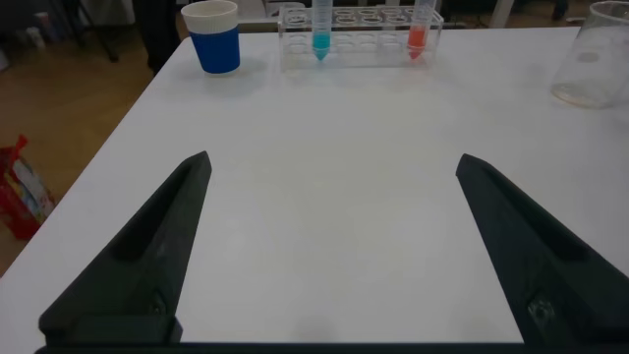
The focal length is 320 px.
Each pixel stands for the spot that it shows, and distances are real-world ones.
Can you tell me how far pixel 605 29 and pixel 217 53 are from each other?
0.474 meters

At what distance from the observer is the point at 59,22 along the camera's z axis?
2528 millimetres

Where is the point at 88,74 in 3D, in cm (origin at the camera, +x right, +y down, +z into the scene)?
(-149.3, -68.9, 213.1)

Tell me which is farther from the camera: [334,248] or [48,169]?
[48,169]

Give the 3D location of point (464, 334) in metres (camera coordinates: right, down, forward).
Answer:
(0.105, 0.108, 0.213)

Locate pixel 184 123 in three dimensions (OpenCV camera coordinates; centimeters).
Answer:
(-15.6, -6.6, 39.7)

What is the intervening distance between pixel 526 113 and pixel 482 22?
9.555 ft

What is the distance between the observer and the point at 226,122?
397mm

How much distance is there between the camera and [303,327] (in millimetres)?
218

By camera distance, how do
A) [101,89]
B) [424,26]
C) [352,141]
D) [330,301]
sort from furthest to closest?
[101,89], [424,26], [352,141], [330,301]

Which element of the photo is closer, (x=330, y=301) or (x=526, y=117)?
(x=330, y=301)

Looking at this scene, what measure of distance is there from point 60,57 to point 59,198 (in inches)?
64.27

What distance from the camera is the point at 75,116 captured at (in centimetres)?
175.4

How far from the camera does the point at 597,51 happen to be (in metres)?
0.367

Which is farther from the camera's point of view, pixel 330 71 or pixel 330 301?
pixel 330 71

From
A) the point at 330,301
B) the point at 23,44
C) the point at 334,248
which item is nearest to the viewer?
the point at 330,301

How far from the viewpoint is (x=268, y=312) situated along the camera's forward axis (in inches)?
8.91

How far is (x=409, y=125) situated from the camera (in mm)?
387

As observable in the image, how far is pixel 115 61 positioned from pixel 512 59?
253.5 cm

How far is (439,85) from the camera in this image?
18.12 inches

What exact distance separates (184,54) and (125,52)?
227.6 centimetres

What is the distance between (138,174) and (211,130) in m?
0.098

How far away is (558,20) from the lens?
270.8 centimetres
